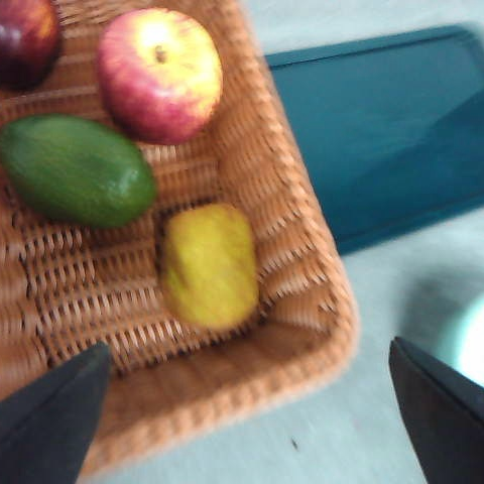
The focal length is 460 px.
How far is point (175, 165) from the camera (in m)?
0.300
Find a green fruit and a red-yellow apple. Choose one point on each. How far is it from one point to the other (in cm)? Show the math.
Green fruit: at (73, 168), depth ≈ 23.5 cm
Red-yellow apple: at (159, 66), depth ≈ 24.6 cm
Offset in the image plane ≈ 7.1 cm
Depth offset = 24.6 - 23.5 = 1.1 cm
Distance = √(offset in the image plane² + depth offset²) = √(7.1² + 1.1²) = 7.2 cm
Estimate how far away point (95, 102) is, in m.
0.297
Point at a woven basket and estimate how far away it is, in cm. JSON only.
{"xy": [23, 289], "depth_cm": 25.2}
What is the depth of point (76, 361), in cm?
10.9
